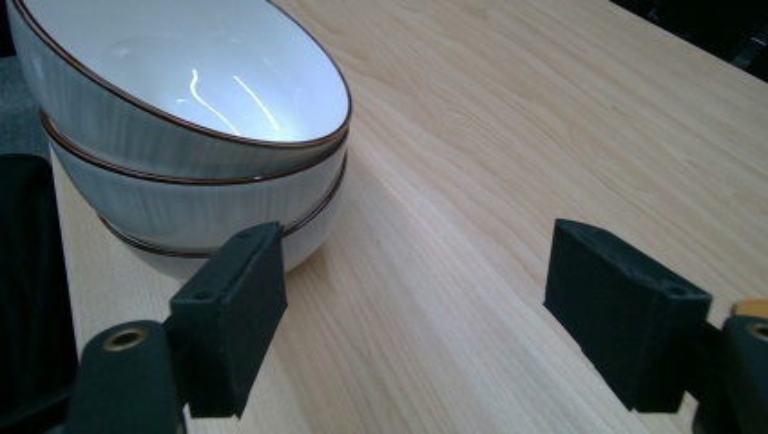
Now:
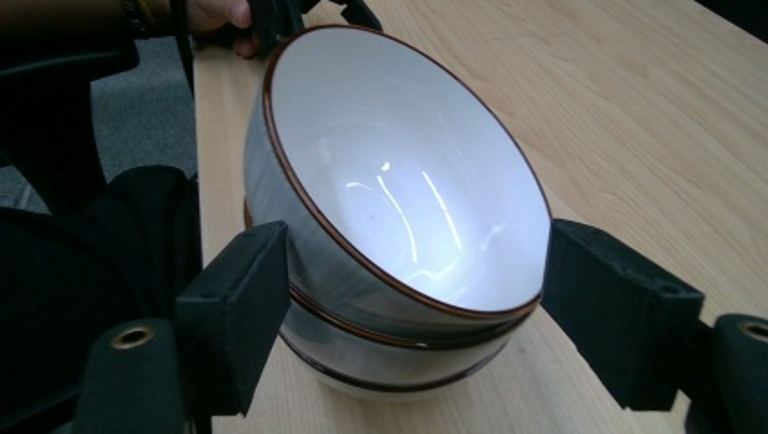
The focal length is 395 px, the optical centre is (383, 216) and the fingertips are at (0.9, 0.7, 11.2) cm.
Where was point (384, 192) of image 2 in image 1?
[199, 101]
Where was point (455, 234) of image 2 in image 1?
[273, 122]
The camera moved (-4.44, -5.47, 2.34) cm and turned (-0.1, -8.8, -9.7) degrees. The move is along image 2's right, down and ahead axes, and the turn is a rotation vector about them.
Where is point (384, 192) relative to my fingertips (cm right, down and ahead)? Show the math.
Same point in image 1: (199, 101)
Lens distortion: small
Corrected for the turn = (199, 101) rotated by (0.1, 8.8, 9.7) degrees = (288, 83)
Parallax in y = 83 - 192 = -109 px
Pixels from centre = 83 - 216 = -133 px
Depth = (focal length · move down - pixels from centre · move ahead) / parallax = (395 · (-5.47) - (-133) · 2.34) / (-109) = (-2160.65 - (-311.22)) / (-109) = -1849.43 / (-109) = 17.0 cm
Right of the camera = (x - centre x) · depth / focal length = (384 - 383) · 17.0 / 395 = 0.0 cm
Down from the camera = (y - centre y) · depth / focal length = (192 - 216) · 17.0 / 395 = -1.0 cm
From the fingertips = (right, down, depth) - fingertips = (0.0, -1.0, 17.0) - (0.9, 0.7, 11.2) = (-0.9, -1.7, 5.8) cm
Between the fingers? no
